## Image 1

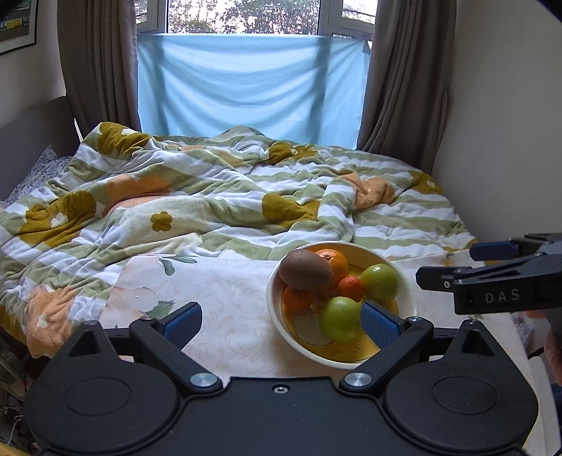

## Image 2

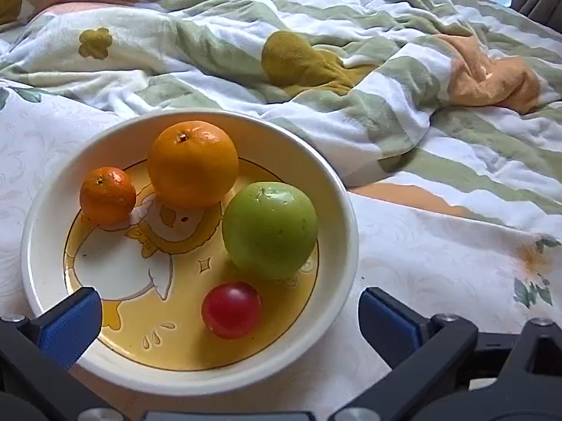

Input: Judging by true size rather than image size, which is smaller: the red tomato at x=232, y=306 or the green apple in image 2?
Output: red tomato
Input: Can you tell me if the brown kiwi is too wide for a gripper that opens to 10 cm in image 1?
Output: No
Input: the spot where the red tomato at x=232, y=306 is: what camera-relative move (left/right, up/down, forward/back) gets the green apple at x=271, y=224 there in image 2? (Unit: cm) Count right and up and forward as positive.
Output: -2.0, -4.1, -0.8
